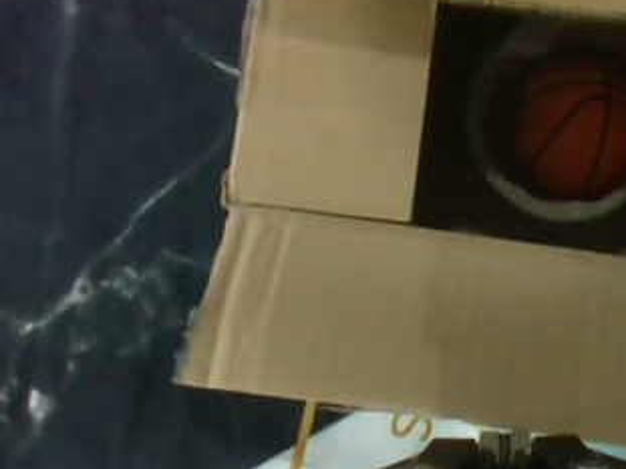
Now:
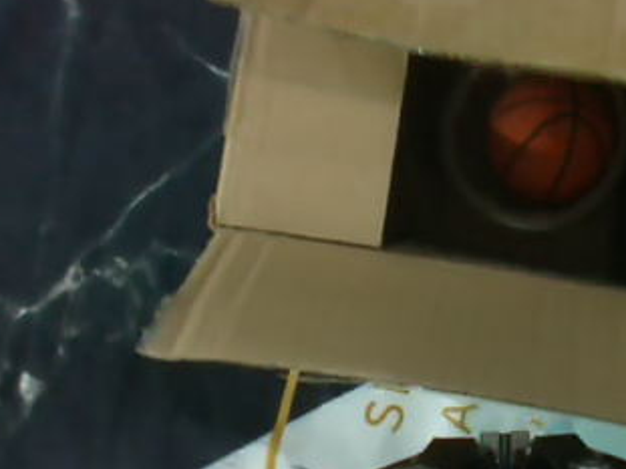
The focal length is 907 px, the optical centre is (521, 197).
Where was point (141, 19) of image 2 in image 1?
[143, 14]
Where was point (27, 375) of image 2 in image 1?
[36, 392]
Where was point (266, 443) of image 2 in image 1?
[289, 458]
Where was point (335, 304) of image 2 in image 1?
[364, 326]
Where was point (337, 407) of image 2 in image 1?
[361, 419]
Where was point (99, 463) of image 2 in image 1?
out of view
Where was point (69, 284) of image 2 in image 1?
[77, 297]
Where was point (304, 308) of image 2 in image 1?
[332, 331]
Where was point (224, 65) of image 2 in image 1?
[232, 61]
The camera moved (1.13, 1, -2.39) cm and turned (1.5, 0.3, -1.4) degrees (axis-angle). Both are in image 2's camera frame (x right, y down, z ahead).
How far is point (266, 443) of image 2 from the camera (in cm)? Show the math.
Match in image 1: (289, 458)
Lens distortion: small
Without the rotation = (289, 458) rotated by (-1.5, -0.3, 1.4) degrees = (275, 478)
Parallax in y = 478 - 443 = 35 px
Pixels from centre = 478 - 197 = 281 px
Depth = (focal length · move down - pixels from centre · move ahead) / parallax = (907 · 1 - 281 · (-2.39)) / 35 = (907 - (-671.59)) / 35 = 1578.59 / 35 = 45.1 cm
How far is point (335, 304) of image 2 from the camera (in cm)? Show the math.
Match in image 1: (364, 326)
Lens distortion: small
Without the rotation = (364, 326) rotated by (-1.5, -0.3, 1.4) degrees = (355, 346)
Parallax in y = 346 - 304 = 42 px
Pixels from centre = 346 - 197 = 149 px
Depth = (focal length · move down - pixels from centre · move ahead) / parallax = (907 · 1 - 149 · (-2.39)) / 42 = (907 - (-356.11)) / 42 = 1263.11 / 42 = 30.1 cm
